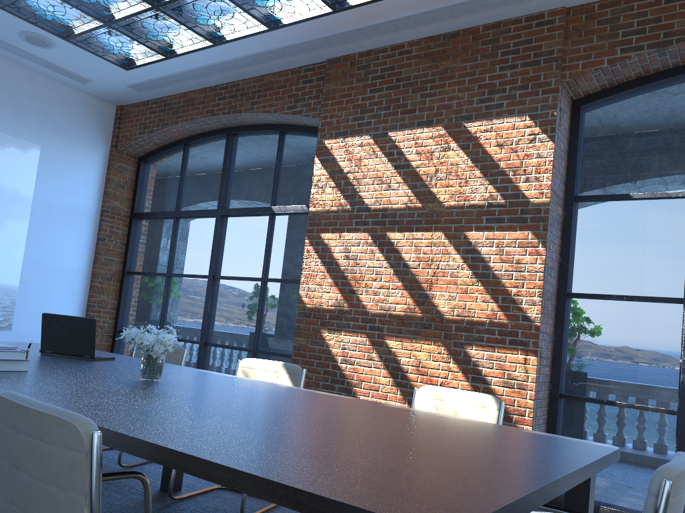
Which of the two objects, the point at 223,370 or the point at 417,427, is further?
the point at 223,370

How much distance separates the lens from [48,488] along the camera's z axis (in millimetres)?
1374

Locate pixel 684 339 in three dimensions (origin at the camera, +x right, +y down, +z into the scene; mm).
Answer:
(2136, 372, 3701)

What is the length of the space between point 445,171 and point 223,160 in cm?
348

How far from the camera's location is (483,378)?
15.7 feet

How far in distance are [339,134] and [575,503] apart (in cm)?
434

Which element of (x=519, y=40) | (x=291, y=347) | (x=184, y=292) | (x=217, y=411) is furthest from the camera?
(x=184, y=292)

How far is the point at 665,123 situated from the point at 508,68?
1318 mm

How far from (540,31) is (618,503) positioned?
150 inches

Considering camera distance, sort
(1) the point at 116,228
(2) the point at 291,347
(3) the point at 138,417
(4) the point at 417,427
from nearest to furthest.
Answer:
1. (3) the point at 138,417
2. (4) the point at 417,427
3. (2) the point at 291,347
4. (1) the point at 116,228

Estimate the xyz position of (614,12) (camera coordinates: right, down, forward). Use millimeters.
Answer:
(2113, -2084, 4607)

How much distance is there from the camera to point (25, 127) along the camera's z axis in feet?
24.1

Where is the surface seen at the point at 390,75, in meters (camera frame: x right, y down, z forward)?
(0.46, -1.97, 5.71)

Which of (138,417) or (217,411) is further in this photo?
(217,411)

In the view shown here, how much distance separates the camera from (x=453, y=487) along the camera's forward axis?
4.99ft

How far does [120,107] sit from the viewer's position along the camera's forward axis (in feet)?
27.2

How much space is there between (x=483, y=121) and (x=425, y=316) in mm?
1749

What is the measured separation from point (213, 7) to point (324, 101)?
138cm

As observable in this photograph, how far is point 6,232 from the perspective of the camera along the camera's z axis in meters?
7.20

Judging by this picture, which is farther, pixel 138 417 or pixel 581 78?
pixel 581 78

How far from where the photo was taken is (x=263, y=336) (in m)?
6.83

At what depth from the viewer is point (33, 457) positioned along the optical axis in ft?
4.63

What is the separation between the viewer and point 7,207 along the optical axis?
720cm
